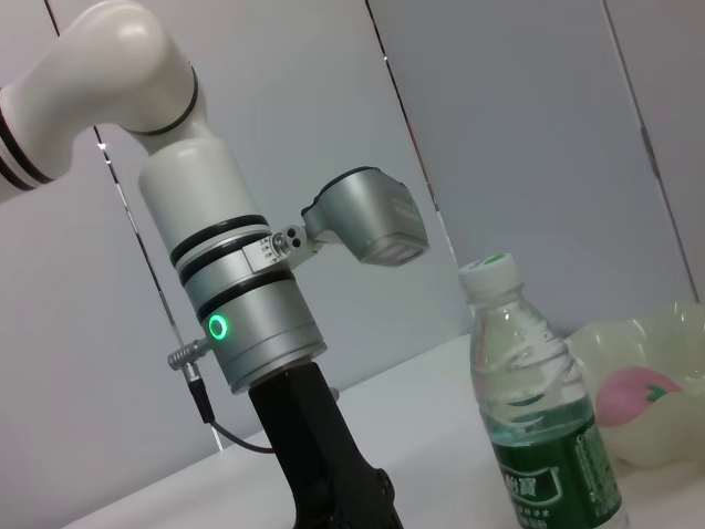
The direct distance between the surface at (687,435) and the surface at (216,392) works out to 60 centimetres.
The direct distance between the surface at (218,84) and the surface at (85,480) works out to 52 centimetres.
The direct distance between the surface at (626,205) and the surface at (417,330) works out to 39 centimetres.
